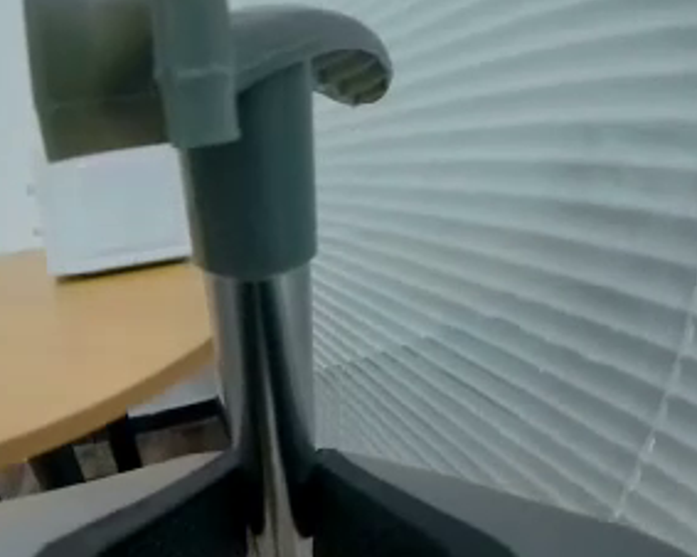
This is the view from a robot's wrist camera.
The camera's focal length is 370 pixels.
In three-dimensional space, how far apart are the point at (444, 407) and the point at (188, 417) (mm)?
approx 1095 millimetres
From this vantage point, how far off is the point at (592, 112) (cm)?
It's 18.3 centimetres away.
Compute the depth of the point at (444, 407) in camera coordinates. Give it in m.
Looks like 0.331 metres.
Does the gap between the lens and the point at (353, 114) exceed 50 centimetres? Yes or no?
No.
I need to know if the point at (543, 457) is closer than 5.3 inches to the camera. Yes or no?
No.
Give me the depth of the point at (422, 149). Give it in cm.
That's 30.5 centimetres.
